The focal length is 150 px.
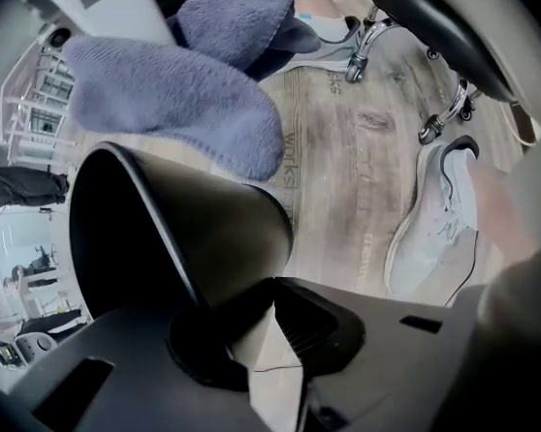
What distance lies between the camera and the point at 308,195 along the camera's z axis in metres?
0.27

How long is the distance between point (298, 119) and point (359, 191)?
0.19 meters

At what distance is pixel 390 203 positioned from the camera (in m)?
0.24

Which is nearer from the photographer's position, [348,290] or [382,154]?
[382,154]

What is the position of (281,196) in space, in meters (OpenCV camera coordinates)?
(0.022, -0.038, 0.280)

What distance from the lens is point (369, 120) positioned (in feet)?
0.76

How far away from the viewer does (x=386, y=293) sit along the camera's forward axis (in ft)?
0.82

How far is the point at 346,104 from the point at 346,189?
0.18m

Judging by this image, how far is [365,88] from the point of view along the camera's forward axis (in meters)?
0.23

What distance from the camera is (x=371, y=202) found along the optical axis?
24.8cm

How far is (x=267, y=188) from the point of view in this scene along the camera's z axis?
0.935 feet

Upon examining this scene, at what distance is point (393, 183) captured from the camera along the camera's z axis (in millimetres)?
235

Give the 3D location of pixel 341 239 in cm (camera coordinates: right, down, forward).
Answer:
(13.5, 4.6, 26.4)

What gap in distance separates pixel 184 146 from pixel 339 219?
40.1 centimetres

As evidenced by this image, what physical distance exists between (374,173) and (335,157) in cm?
8.2
